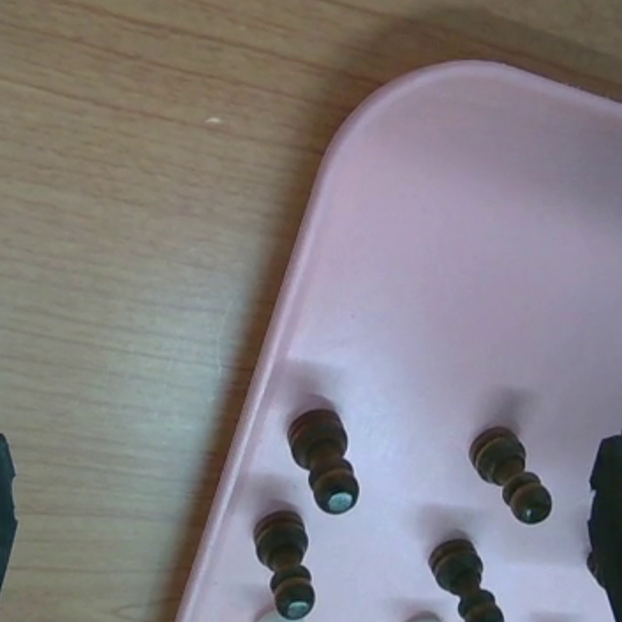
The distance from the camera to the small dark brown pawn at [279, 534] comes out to 7.6 inches.
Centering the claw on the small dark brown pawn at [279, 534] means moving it 0.3 inches to the left and 3.4 inches down.
